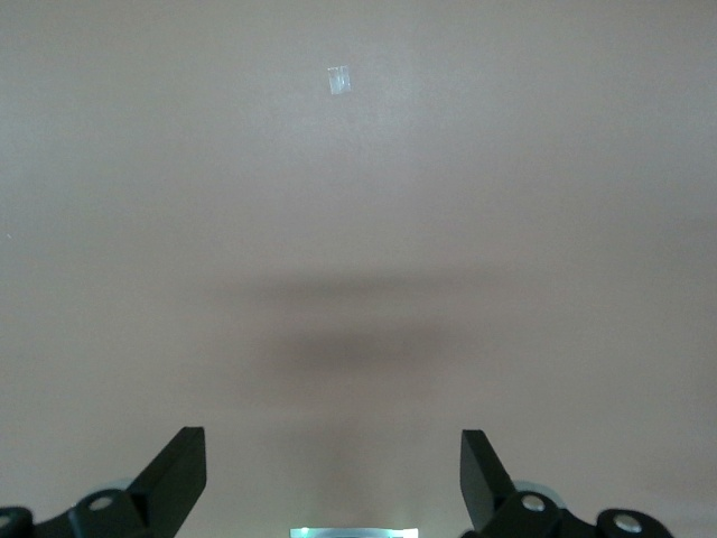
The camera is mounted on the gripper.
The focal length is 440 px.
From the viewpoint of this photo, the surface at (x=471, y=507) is 13.3 centimeters away.
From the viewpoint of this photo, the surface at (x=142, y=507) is 11.3 centimeters away.
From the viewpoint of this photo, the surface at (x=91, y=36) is 50.4 centimeters away.
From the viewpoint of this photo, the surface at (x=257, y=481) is 64.0 centimeters away.
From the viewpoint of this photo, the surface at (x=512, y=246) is 55.6 centimeters away.
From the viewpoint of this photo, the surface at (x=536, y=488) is 63.7 centimeters away.
